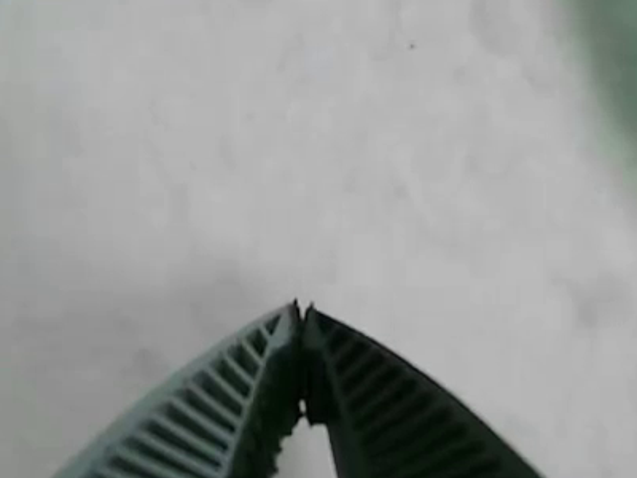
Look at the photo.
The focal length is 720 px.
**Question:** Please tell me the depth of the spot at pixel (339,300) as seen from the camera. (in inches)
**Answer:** 6.6 in

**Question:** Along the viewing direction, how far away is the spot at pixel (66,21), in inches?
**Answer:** 6.9 in

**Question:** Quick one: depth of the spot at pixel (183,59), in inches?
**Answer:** 6.8 in

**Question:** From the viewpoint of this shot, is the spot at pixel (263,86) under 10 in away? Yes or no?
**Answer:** yes

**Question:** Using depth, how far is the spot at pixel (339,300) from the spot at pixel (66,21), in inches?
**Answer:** 3.8 in

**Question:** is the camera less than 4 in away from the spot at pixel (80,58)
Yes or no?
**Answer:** no

